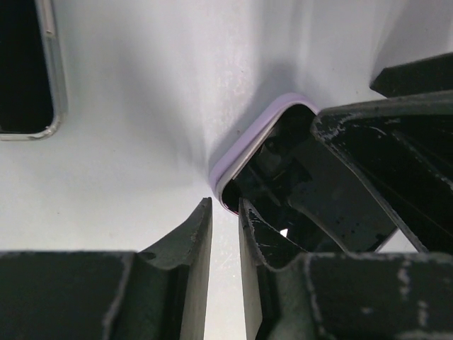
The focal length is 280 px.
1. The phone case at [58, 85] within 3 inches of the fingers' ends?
no
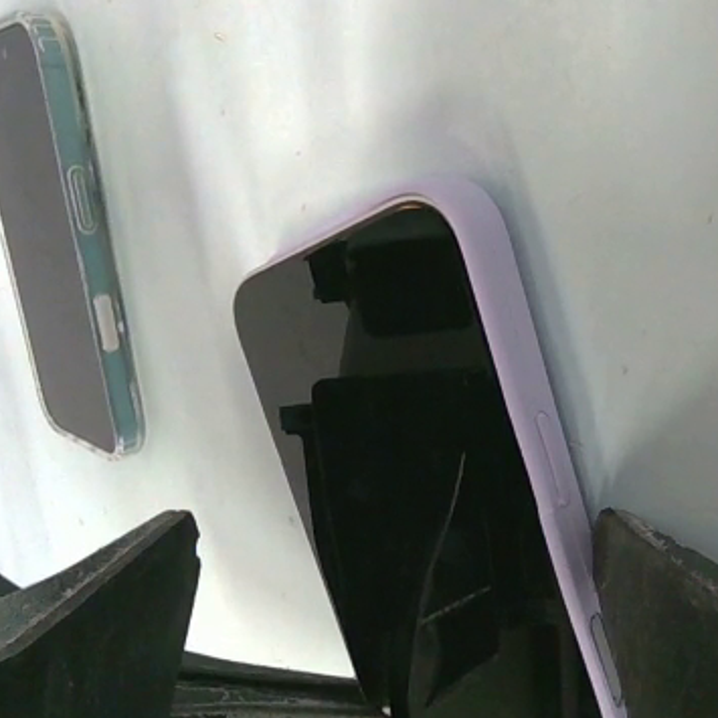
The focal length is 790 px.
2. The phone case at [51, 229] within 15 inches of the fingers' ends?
yes
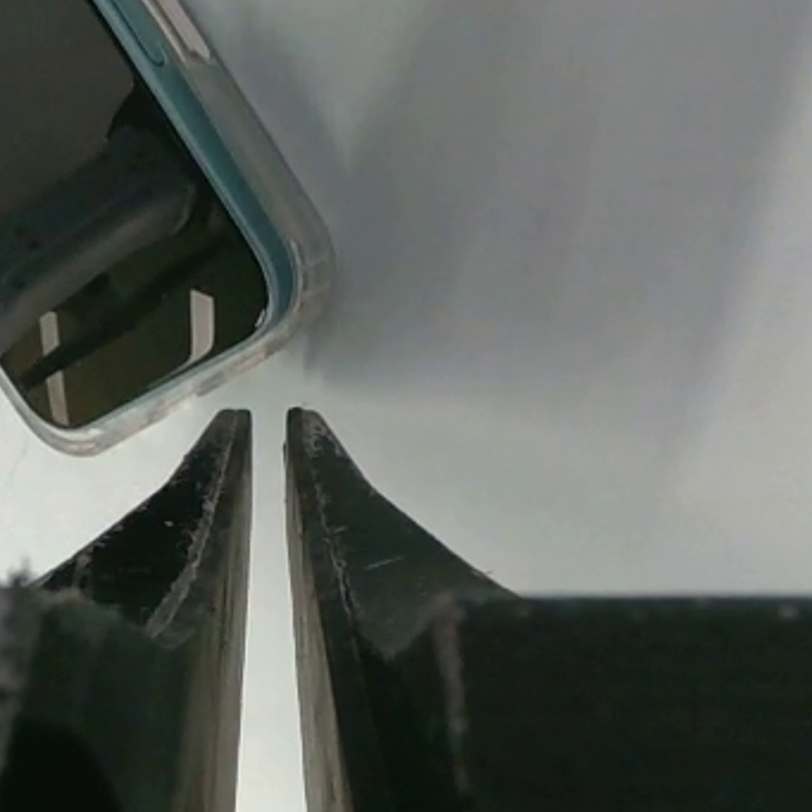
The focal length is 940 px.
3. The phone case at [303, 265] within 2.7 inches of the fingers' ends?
yes
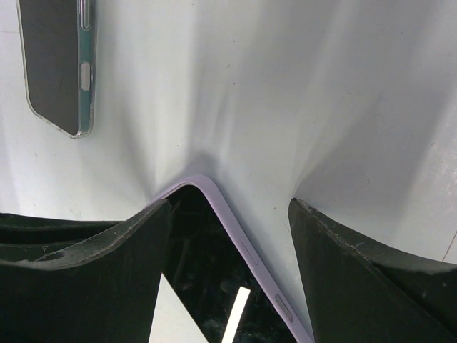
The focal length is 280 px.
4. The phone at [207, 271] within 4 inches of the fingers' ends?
yes
